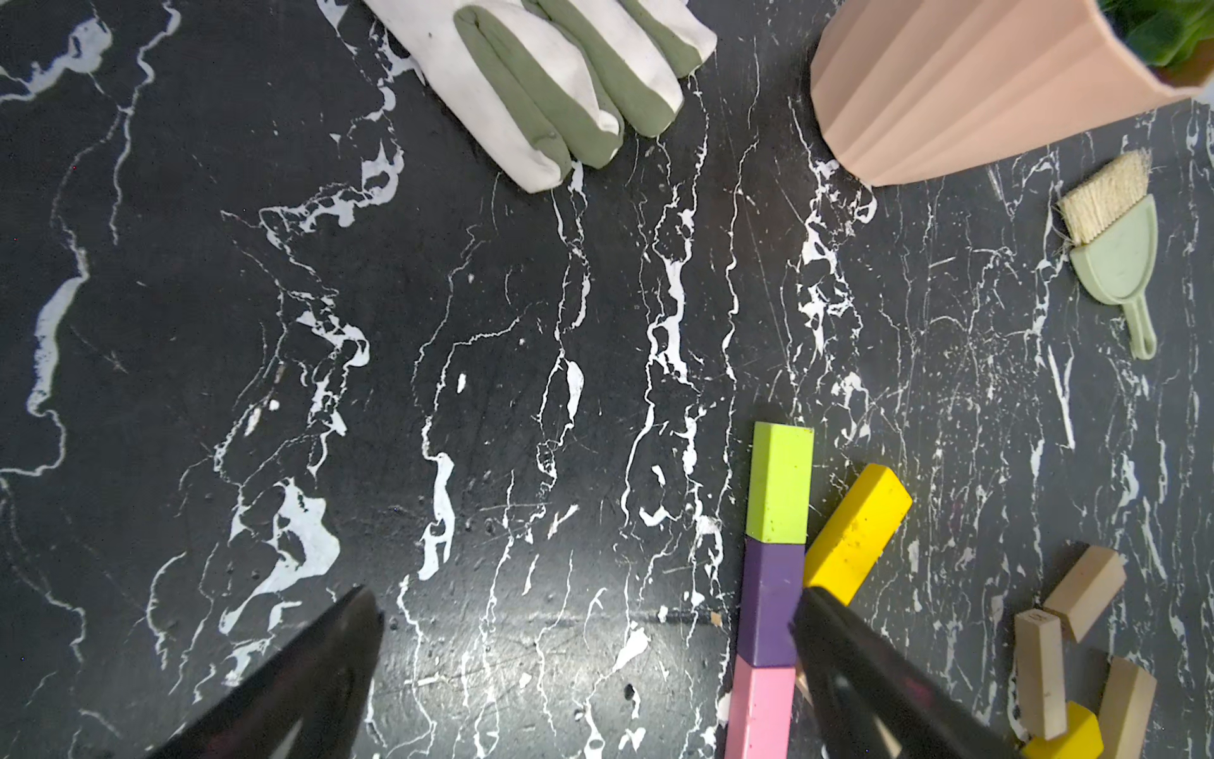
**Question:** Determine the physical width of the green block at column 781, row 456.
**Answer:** 33 mm

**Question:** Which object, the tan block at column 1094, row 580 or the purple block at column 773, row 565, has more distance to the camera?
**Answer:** the tan block

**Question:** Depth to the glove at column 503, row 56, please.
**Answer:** 201 mm

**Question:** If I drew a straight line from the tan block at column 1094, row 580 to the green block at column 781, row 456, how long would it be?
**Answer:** 301 mm

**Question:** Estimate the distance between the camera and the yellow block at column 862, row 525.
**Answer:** 250 mm

